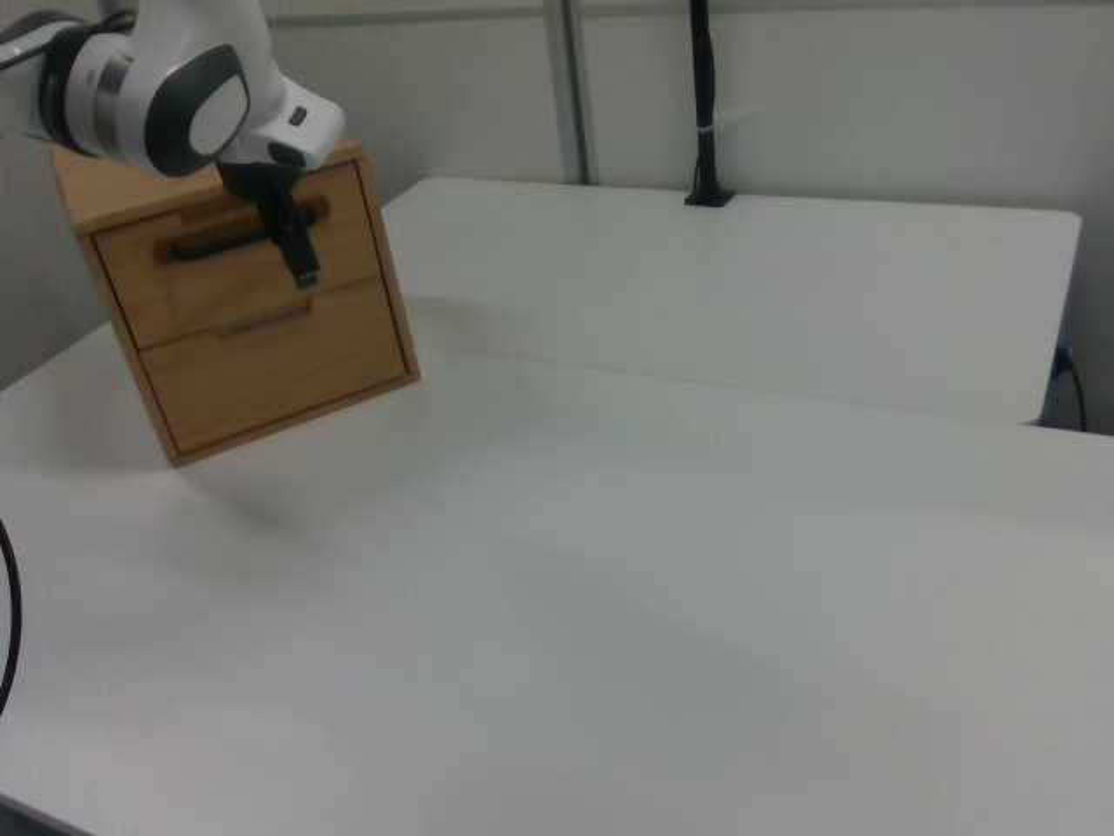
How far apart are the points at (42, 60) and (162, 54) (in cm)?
9.6
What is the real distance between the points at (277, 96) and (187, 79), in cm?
12.5
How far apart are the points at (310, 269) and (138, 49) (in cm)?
28.1
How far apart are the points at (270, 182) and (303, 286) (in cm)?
13.0
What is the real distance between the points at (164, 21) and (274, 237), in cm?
26.4
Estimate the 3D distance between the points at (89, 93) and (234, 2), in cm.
13.0
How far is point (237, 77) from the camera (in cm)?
82.8
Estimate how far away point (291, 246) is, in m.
1.003
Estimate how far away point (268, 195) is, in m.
0.980
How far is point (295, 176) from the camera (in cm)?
98.8
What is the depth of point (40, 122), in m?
0.819
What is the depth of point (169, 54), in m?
0.790
